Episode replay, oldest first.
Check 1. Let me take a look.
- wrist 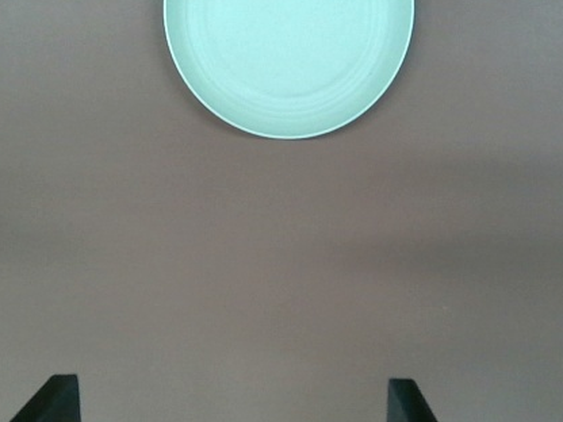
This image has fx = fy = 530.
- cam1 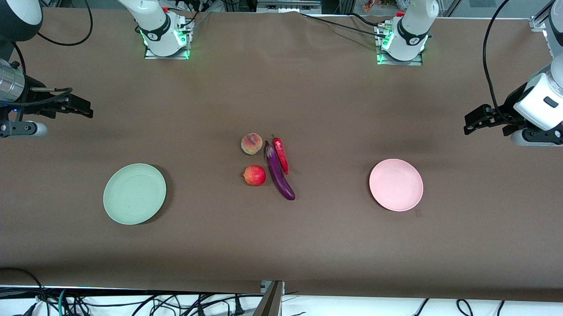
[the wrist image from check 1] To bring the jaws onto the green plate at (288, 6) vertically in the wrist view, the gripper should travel two hundred one millimetres up.
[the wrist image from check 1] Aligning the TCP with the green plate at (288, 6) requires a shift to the right.
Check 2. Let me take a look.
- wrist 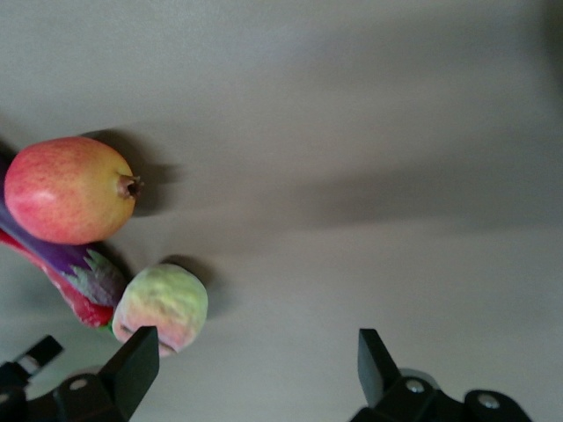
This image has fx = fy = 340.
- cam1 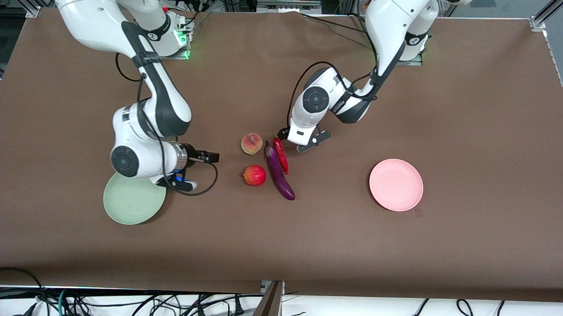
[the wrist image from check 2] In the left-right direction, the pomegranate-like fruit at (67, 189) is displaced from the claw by one hundred twenty-four millimetres left.
